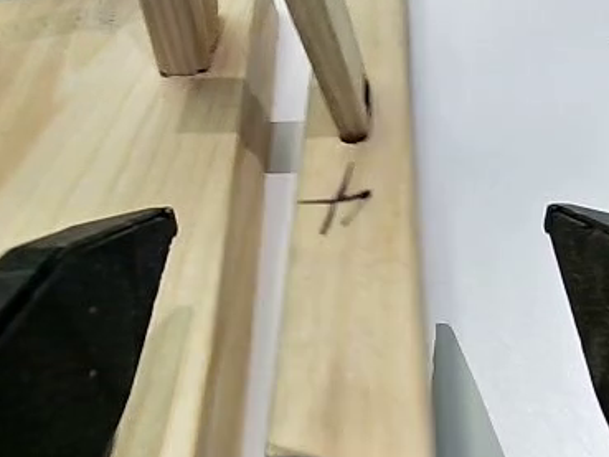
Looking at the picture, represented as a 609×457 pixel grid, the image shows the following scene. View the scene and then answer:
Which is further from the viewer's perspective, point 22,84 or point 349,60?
point 22,84

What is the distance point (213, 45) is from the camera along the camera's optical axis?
0.624ft

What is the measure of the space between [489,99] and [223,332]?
0.411 feet

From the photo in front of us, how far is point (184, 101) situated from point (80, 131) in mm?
38

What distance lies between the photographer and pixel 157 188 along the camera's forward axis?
0.16 m

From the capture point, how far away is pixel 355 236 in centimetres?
13.6

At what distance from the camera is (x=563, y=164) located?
0.16 meters

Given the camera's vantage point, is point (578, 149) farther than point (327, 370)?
Yes

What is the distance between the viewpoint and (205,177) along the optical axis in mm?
160

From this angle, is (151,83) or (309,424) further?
(151,83)

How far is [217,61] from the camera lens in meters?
0.19

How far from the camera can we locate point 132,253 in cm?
9.0

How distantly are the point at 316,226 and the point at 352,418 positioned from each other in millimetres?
51

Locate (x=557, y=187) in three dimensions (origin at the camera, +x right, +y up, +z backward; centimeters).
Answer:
(8.2, 1.3, -15.5)

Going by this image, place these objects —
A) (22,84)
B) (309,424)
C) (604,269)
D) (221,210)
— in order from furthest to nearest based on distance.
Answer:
(22,84), (221,210), (309,424), (604,269)

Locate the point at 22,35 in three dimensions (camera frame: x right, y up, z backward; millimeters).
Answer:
(-120, 83, -222)

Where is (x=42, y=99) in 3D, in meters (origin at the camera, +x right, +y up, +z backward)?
(-0.099, 0.049, -0.196)

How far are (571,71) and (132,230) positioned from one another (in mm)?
170

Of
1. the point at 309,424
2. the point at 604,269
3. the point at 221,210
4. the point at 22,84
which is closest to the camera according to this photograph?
the point at 604,269

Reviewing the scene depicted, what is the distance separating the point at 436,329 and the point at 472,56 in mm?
116

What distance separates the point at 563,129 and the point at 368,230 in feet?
0.28

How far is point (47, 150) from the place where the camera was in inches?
7.13

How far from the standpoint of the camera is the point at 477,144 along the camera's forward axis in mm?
170
